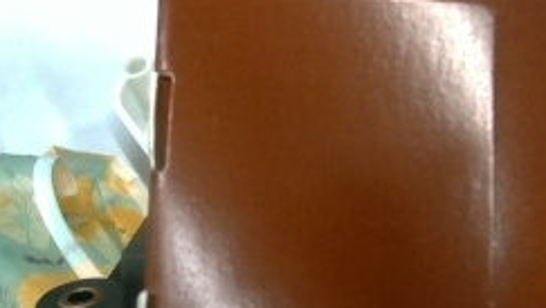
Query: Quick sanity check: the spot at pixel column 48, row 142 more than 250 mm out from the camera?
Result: yep
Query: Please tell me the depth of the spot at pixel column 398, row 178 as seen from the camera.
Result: That's 64 mm.
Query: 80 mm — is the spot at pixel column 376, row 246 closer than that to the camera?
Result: yep
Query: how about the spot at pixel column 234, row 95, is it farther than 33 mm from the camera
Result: yep
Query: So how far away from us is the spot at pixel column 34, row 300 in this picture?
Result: Roughly 162 mm.
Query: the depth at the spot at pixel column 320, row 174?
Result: 66 mm, roughly.
